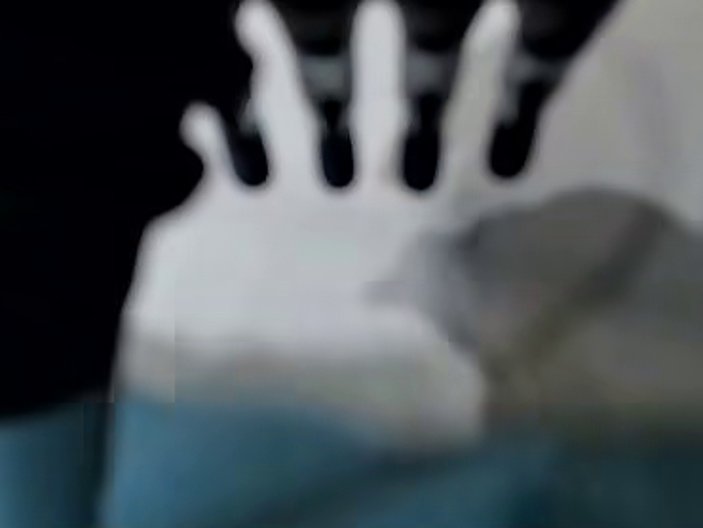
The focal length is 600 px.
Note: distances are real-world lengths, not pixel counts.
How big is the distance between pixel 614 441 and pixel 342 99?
0.08 metres

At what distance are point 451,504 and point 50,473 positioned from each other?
0.07m

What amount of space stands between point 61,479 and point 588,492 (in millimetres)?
79

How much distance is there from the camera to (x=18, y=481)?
7.0 centimetres

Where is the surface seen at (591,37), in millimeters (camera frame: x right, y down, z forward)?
(37, -35, 90)

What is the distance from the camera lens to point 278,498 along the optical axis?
12.8 cm

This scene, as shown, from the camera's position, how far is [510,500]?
11.2cm

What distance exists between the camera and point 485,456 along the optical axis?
12.4 cm

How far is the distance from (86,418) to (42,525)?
14 millimetres

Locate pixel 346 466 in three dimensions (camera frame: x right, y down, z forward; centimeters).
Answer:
(-0.1, 4.5, 13.4)

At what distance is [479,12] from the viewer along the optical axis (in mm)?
85

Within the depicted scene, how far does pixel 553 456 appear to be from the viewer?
110mm

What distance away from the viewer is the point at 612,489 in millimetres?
96

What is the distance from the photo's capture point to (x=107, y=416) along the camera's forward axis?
0.08m

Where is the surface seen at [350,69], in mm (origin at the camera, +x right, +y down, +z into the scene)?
(0, -37, 115)

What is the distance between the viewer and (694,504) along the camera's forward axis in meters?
0.09
